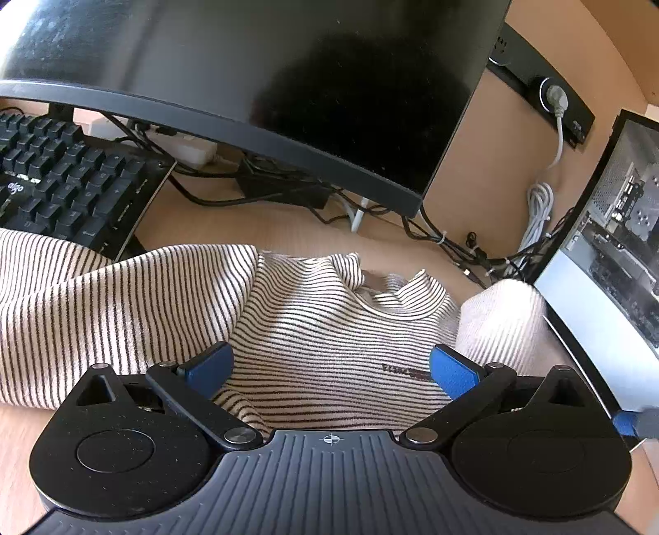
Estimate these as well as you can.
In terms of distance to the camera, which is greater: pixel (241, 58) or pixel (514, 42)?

pixel (514, 42)

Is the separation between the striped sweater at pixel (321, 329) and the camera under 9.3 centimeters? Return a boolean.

False

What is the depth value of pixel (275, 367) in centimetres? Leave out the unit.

16.3

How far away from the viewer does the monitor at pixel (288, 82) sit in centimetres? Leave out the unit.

17.1

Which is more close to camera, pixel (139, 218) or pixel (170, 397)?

pixel (170, 397)

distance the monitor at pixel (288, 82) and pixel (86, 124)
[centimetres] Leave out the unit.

25.1

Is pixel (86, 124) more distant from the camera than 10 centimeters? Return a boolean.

True

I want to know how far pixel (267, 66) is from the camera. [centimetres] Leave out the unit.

16.5

